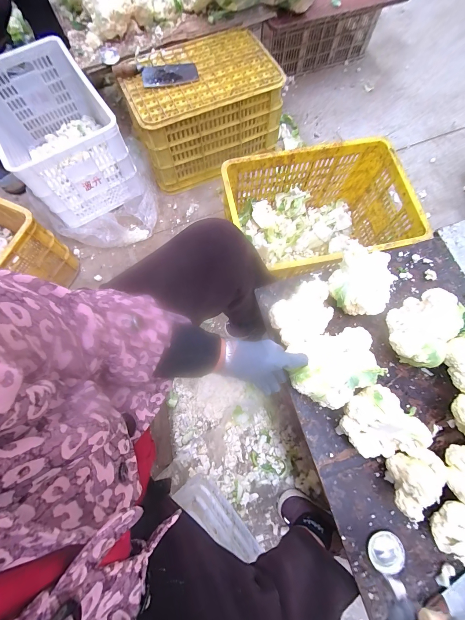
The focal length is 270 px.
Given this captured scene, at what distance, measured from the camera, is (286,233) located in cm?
95.1

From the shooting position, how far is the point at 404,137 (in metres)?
1.221

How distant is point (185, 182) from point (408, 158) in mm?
992

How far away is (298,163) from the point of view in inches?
32.36

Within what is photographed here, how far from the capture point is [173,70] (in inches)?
35.16

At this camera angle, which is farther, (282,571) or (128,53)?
(128,53)

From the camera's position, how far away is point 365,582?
494 mm

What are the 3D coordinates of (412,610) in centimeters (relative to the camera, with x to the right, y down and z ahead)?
(26.7, 44.6, 39.5)

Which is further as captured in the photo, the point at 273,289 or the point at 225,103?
the point at 225,103

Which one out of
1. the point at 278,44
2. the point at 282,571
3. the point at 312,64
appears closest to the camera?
the point at 282,571

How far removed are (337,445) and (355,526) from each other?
145 millimetres

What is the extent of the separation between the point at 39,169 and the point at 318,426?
1024 millimetres

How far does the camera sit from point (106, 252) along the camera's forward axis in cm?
101.5

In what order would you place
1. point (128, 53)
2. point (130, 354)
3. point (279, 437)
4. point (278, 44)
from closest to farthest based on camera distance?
point (130, 354)
point (279, 437)
point (128, 53)
point (278, 44)

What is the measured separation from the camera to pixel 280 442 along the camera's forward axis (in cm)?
81.2

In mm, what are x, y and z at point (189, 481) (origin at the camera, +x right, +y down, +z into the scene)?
(-130, 510, 793)

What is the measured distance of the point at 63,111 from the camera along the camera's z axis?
3.661ft

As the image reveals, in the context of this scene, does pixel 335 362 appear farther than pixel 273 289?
No

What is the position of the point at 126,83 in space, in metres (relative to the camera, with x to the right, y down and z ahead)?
(-0.351, -0.752, 0.881)

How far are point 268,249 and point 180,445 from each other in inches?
27.86

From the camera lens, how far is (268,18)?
1.030 m

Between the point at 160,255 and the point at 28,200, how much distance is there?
0.997m

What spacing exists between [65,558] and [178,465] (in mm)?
700
